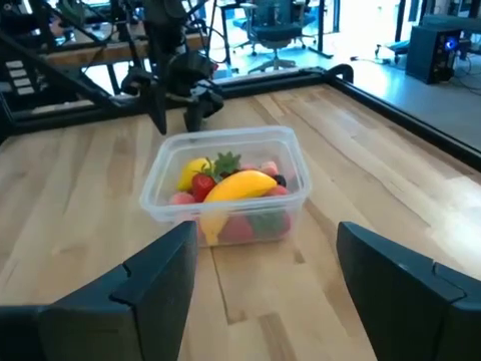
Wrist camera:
Question: Fingertips to the red strawberry seen at 202,182, what's the distance?
Answer: Roughly 0.272 m.

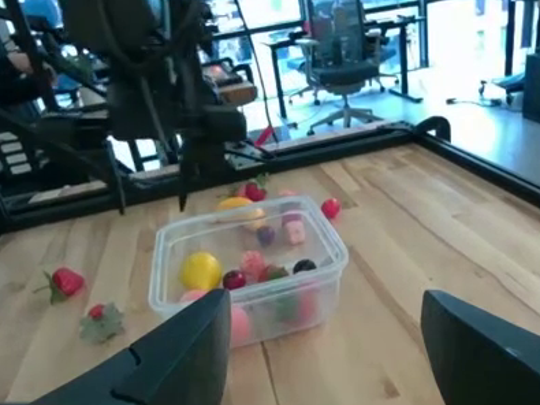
Question: Fingertips to the yellow lemon seen at 203,268, what's the distance?
Answer: Roughly 0.347 m.

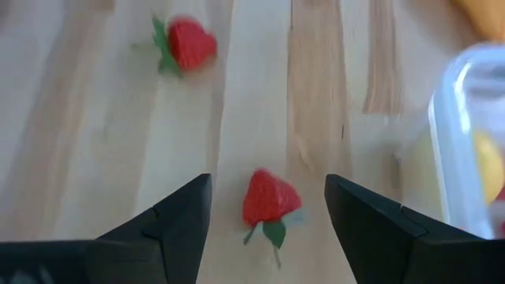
Question: Fingertips to the red strawberry seen at 192,42, what's the distance?
Answer: Roughly 0.125 m.

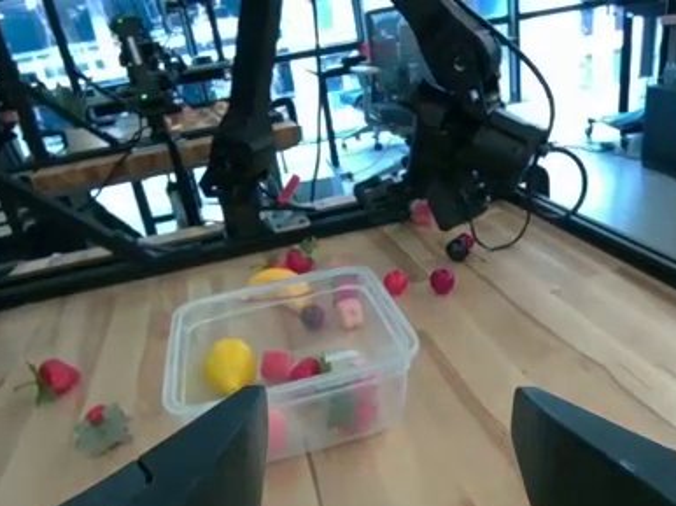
Question: Fingertips to the lemon seen at 232,361, what's the distance?
Answer: Roughly 0.359 m.

